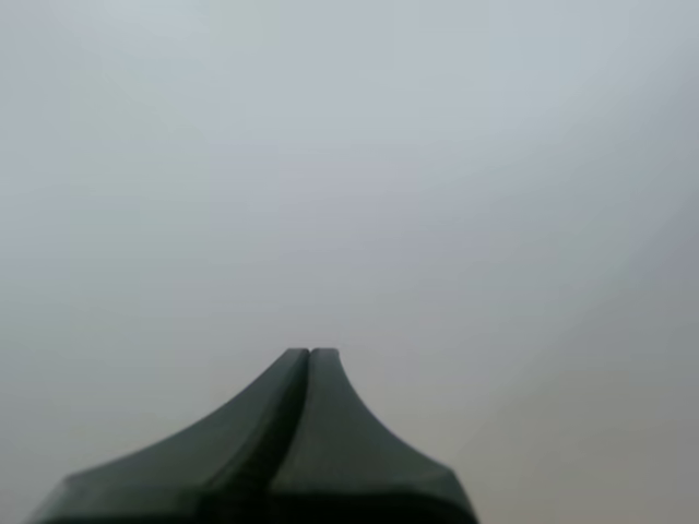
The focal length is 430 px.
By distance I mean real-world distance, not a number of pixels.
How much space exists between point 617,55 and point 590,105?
0.061 meters

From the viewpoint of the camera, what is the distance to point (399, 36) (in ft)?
1.482

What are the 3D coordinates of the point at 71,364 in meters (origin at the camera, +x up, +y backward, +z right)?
(-0.114, -0.466, -0.317)

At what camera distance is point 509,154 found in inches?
17.88

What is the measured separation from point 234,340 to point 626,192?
0.454 m

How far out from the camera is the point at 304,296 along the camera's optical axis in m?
0.461

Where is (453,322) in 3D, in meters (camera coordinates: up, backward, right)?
(-0.066, -0.458, 0.104)

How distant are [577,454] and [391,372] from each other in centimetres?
22.0

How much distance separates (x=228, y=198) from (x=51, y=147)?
8.03 inches

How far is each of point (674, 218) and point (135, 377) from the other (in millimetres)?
613

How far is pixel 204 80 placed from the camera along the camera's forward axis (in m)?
0.456

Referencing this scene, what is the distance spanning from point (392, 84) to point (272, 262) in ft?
0.756

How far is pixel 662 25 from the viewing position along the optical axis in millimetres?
452

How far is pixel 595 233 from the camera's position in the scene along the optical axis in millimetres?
455

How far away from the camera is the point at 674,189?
455mm

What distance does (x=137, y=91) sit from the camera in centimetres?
45.9

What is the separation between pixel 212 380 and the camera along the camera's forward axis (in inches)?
18.33

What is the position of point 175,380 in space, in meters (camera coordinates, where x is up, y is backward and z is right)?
(-0.132, -0.466, -0.201)
